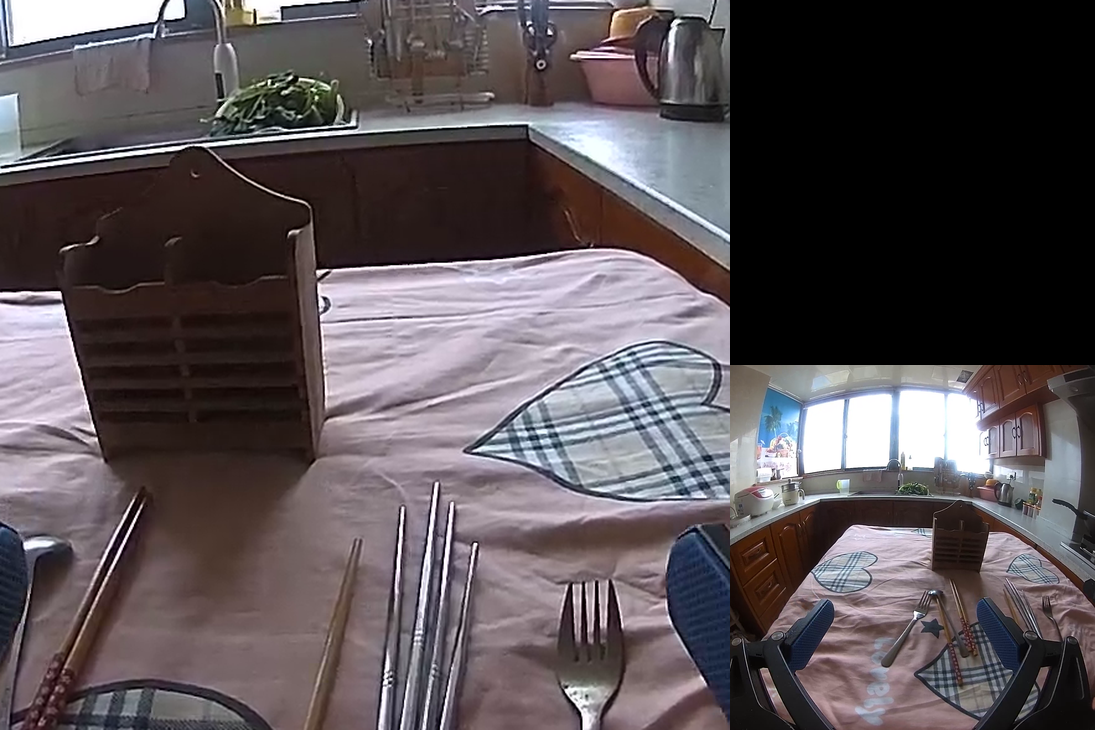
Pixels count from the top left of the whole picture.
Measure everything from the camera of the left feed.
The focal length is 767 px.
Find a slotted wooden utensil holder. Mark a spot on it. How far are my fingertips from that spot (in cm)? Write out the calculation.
Where the fingertips would meet: pixel (350, 514), depth ≈ 12.9 cm
Slotted wooden utensil holder: pixel (197, 322), depth ≈ 43.5 cm
Ahead = object depth − fingertip depth = 43.5 − 12.9 = 30.6 cm
Right of the fingertips ≈ -8.6 cm
Down from the fingertips ≈ -2.6 cm
Total distance = √(ahead² + right² + down²) = √(30.6² + (-8.6)² + (-2.6)²) = 31.9 cm
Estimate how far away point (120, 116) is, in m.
2.008
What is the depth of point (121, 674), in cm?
28.8
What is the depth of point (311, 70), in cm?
197.3
